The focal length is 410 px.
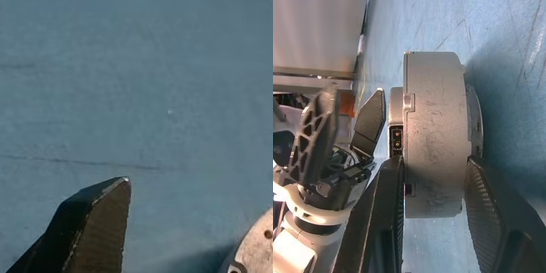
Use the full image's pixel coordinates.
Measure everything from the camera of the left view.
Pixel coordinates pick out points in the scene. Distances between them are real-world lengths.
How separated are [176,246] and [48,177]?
0.06 meters

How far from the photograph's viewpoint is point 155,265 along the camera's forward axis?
6.02 inches

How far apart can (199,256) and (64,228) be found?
97 mm

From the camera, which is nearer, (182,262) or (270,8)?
(182,262)

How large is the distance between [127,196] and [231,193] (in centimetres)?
9.0

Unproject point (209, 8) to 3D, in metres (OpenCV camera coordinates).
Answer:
(0.051, -0.090, 0.280)

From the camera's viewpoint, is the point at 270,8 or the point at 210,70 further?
the point at 270,8

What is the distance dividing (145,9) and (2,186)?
0.14m

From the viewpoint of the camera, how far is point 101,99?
18.9 centimetres

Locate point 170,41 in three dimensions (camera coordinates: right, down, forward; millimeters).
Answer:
(20, -55, 237)

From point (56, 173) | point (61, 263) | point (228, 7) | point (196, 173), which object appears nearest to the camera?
point (61, 263)

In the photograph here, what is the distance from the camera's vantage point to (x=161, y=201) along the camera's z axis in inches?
6.72

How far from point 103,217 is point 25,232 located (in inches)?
2.32

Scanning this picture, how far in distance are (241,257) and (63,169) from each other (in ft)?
0.24

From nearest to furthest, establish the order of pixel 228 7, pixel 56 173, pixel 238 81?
pixel 56 173 < pixel 238 81 < pixel 228 7

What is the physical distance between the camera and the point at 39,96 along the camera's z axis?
0.17 m

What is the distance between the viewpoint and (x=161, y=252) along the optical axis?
0.513 feet

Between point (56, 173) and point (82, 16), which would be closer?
point (56, 173)

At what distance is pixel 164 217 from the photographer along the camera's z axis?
167 mm

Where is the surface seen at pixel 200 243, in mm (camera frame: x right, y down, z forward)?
(26, 44, 166)

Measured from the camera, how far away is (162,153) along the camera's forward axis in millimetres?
186

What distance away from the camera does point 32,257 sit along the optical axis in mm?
73

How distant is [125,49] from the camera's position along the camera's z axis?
216 millimetres
